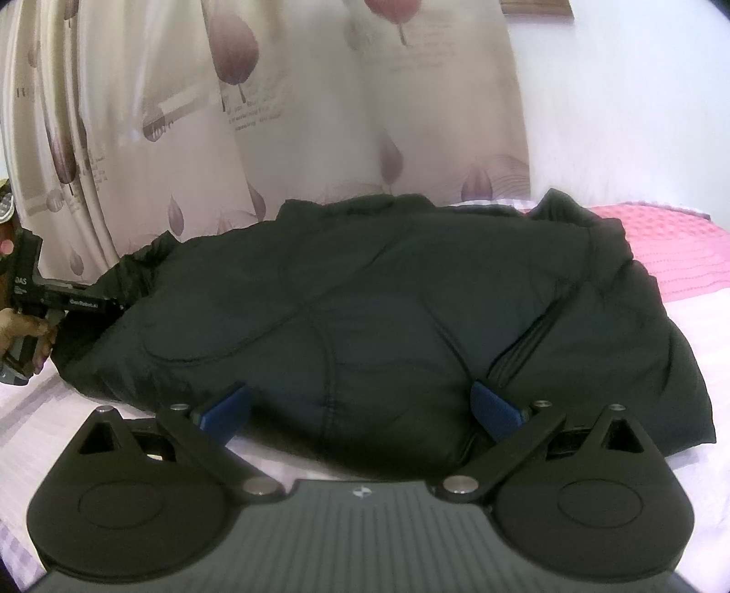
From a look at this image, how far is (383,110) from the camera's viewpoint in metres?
0.465

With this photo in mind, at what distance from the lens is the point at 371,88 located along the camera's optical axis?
0.450 metres

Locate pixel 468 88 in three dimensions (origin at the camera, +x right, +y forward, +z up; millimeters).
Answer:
(142, 404, 313)

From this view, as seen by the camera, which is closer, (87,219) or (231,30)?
(231,30)

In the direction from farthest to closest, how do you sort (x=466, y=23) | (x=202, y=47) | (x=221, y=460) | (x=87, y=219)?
(x=87, y=219)
(x=202, y=47)
(x=466, y=23)
(x=221, y=460)

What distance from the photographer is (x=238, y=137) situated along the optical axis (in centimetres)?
53.7

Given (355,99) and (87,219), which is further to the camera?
(87,219)

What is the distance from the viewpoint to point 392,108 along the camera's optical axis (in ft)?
1.496

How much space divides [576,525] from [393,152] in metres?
0.543

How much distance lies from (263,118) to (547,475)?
2.011ft

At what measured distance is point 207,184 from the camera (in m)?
0.603

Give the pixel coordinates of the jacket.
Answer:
[365, 297]

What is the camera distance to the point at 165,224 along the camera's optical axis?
0.696m

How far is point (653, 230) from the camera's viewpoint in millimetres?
317

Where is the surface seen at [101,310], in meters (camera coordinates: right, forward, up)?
(-0.318, 0.315, -0.004)

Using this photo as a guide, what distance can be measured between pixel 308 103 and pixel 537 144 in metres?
0.370

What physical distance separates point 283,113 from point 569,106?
460mm

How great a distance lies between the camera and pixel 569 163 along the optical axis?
0.439 meters
